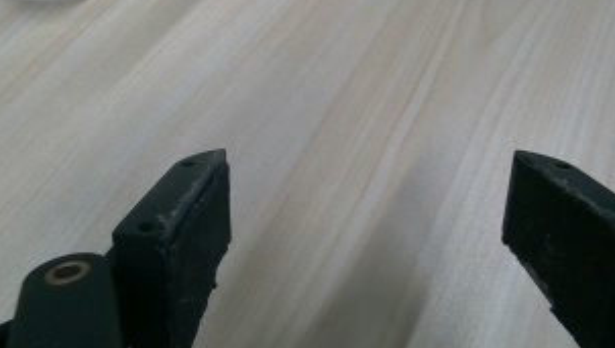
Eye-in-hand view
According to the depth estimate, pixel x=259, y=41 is one hundred fifty-two millimetres from the camera.
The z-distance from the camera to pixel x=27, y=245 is one hundred twenty-two millimetres.
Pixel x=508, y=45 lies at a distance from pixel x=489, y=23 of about twelve millimetres.
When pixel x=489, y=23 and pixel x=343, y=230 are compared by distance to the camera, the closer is pixel x=343, y=230.
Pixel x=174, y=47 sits one hundred forty-eight millimetres from the camera.
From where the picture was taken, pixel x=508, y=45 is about one hundred sixty-one millimetres away.
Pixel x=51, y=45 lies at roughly one hundred forty-four millimetres from the camera.
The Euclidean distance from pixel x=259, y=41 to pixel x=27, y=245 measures ninety-two millimetres.
